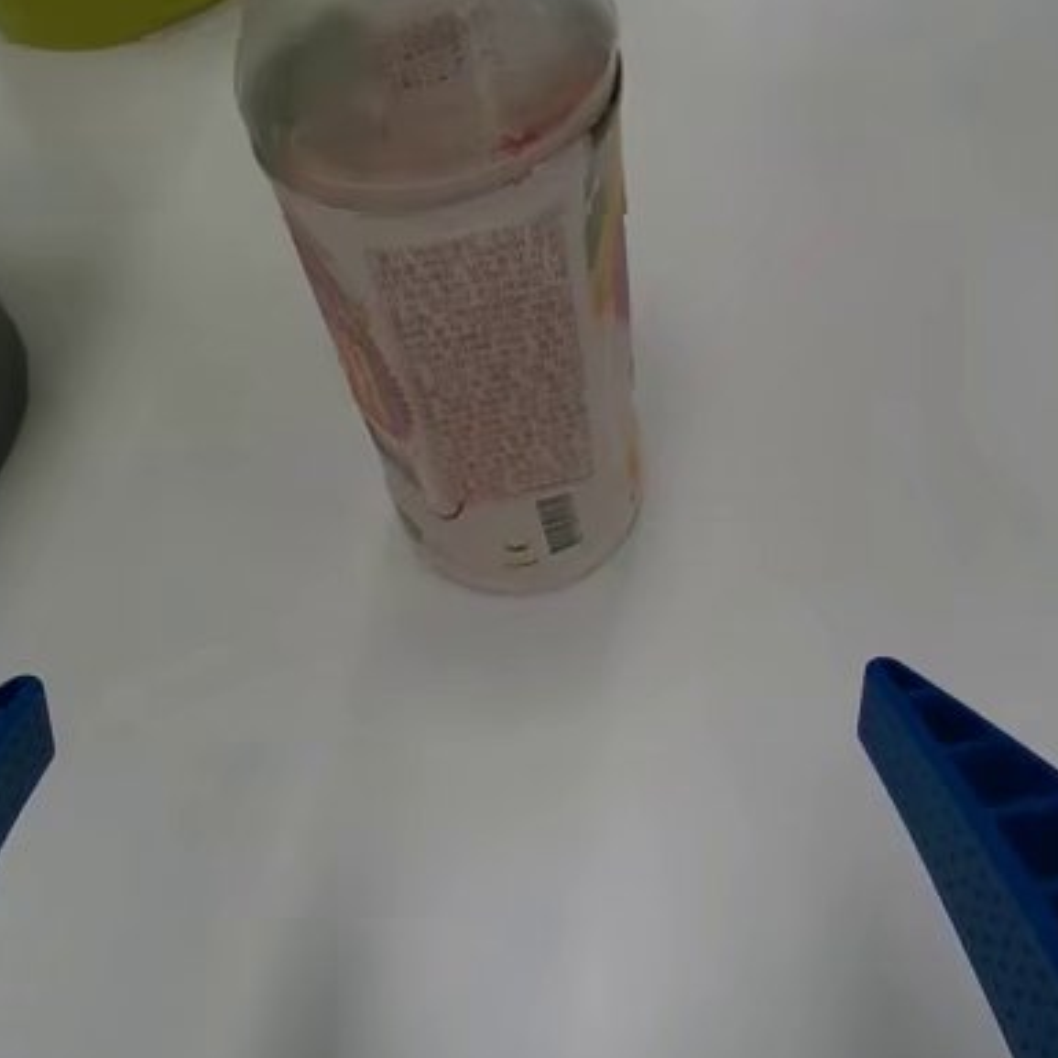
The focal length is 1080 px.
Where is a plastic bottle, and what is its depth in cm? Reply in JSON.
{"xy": [452, 188], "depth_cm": 17.5}
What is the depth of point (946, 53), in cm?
38.3
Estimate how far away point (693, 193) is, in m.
0.362
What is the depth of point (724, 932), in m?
0.235
